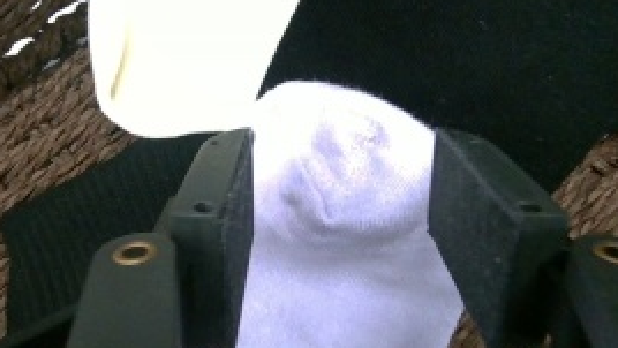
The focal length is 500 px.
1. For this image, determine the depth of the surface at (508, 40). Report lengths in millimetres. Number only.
116
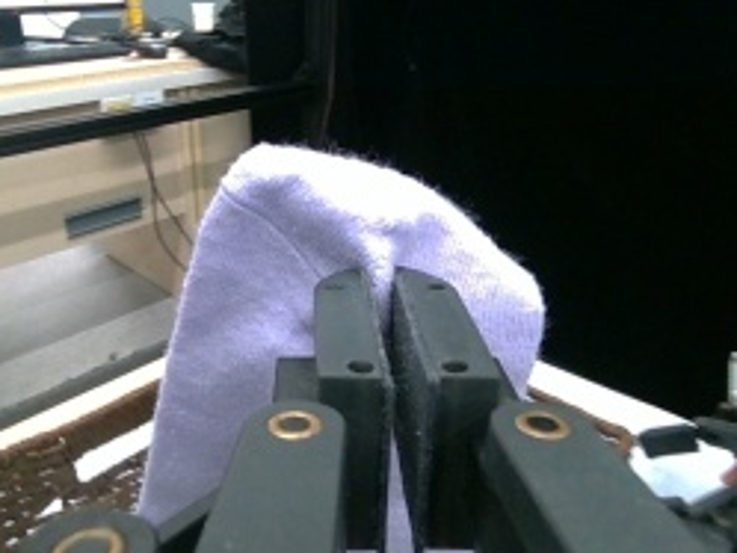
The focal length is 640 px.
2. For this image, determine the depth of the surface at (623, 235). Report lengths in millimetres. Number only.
1355
